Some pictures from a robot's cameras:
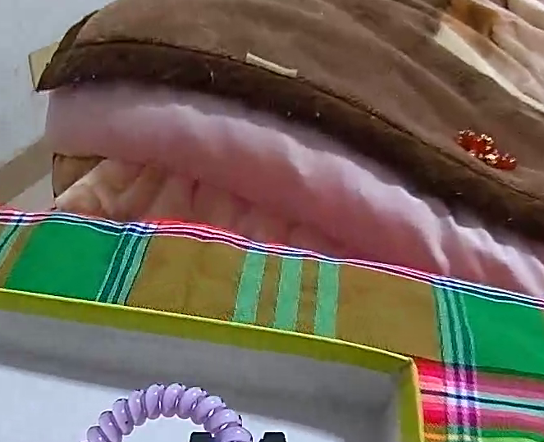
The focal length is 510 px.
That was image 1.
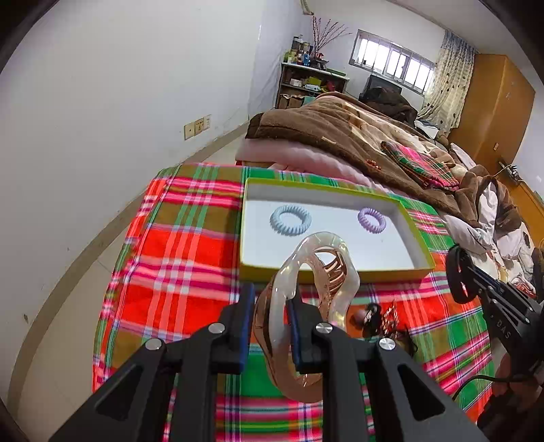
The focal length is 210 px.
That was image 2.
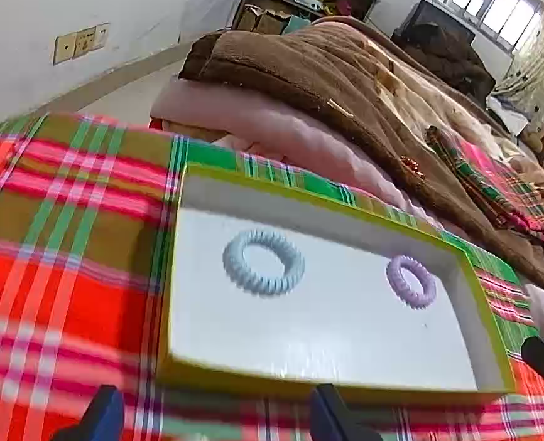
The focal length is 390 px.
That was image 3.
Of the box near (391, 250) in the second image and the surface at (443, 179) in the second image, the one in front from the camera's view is the box near (391, 250) in the second image.
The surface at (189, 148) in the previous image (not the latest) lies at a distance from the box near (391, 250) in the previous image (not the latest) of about 118 cm.
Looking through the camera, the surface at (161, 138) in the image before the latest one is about 85 cm away.
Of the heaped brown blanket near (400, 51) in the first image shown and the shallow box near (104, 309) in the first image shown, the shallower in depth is the shallow box.
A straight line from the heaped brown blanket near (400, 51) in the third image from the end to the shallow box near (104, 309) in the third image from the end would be 39 cm long.
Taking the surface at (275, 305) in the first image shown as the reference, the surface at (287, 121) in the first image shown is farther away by 15 cm.
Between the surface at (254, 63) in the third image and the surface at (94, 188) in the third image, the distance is 33 cm.
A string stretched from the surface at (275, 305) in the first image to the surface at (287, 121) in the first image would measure 18 cm.
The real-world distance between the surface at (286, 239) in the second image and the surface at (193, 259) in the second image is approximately 12 cm.
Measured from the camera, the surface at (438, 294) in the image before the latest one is 24 cm away.
